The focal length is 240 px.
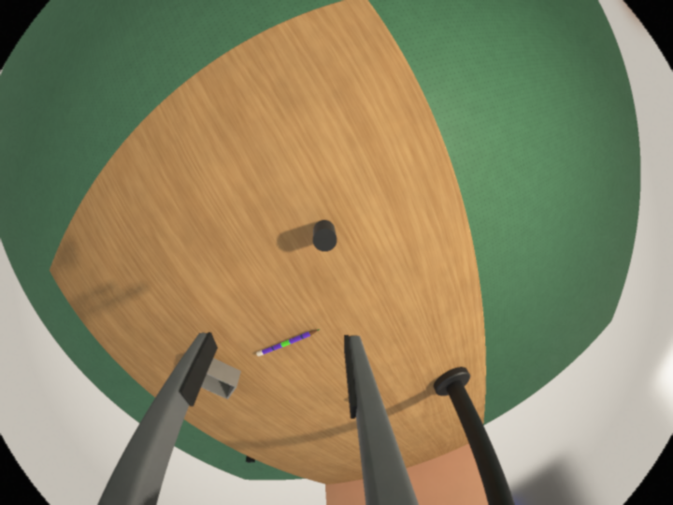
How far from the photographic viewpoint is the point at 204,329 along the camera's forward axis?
347 mm

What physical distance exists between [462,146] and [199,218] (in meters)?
1.331

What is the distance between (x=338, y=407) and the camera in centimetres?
45.9

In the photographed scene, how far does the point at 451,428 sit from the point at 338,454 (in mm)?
402

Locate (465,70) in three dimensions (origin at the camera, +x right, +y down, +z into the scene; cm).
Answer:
(73.2, -102.7, 92.1)

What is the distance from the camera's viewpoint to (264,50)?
0.651 ft

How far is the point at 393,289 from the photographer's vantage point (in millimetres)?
337

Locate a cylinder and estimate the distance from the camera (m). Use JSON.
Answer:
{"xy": [324, 236], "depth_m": 0.258}

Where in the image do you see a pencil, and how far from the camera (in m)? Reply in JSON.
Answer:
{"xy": [286, 342], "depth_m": 0.356}

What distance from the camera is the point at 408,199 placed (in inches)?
11.23

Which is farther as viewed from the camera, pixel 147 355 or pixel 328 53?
pixel 147 355

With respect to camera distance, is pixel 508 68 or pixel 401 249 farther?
pixel 508 68

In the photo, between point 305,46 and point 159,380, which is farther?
point 159,380

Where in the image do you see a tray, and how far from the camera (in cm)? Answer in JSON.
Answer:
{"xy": [223, 375], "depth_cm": 35.8}

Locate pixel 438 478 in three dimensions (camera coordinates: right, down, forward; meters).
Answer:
(0.477, 1.052, 0.672)

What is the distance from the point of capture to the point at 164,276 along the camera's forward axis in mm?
303

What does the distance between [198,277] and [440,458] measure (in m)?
1.274

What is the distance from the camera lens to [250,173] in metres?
0.259

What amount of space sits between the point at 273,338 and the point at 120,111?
165.5 centimetres

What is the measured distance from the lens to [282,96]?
22.6 centimetres
